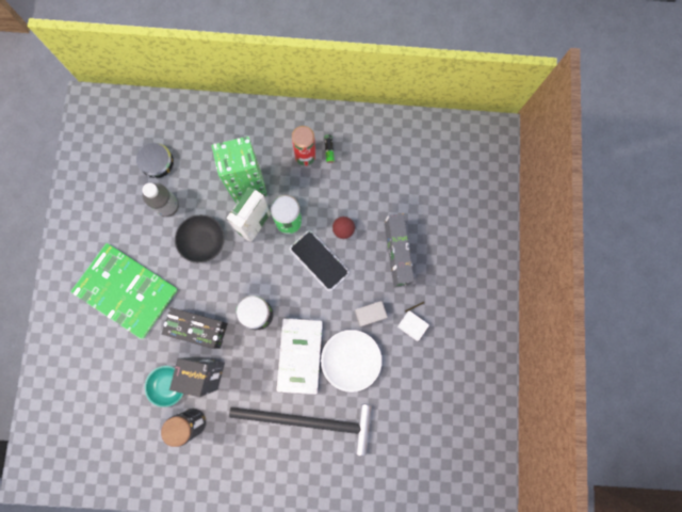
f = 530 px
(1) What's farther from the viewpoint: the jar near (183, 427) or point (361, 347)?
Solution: point (361, 347)
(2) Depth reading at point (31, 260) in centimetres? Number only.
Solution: 221
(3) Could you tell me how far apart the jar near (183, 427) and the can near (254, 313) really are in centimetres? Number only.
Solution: 28
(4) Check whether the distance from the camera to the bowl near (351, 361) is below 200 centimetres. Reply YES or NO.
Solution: YES.
